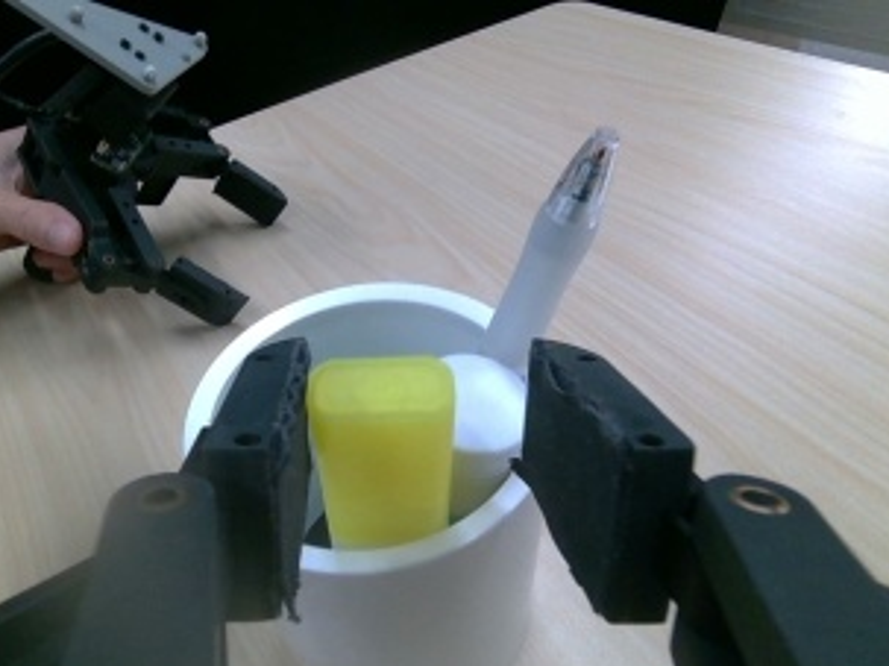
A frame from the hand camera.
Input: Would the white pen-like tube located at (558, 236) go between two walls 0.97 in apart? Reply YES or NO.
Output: YES
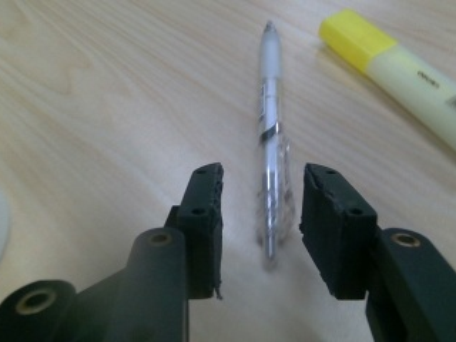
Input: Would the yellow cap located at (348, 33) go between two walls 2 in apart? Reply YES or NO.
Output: YES
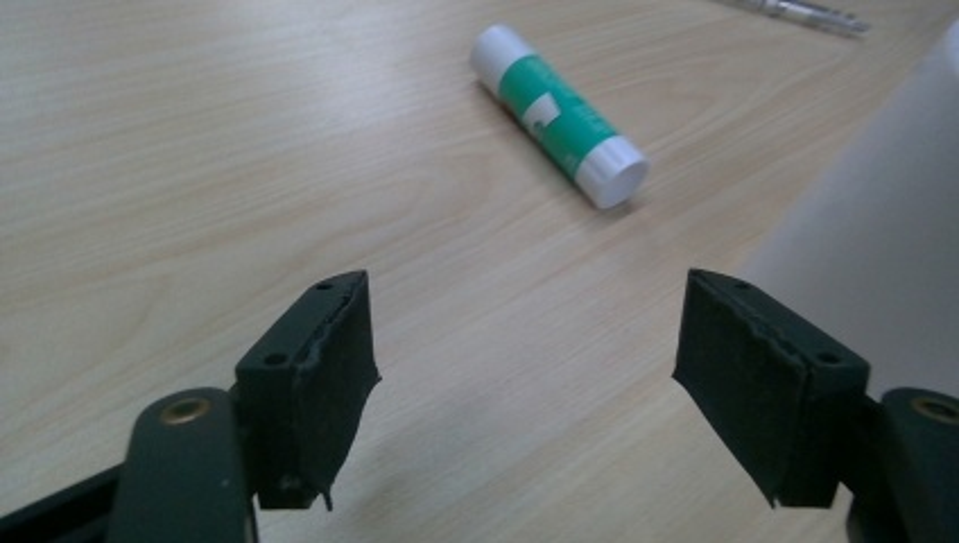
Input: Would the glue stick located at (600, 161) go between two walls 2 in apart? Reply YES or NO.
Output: YES
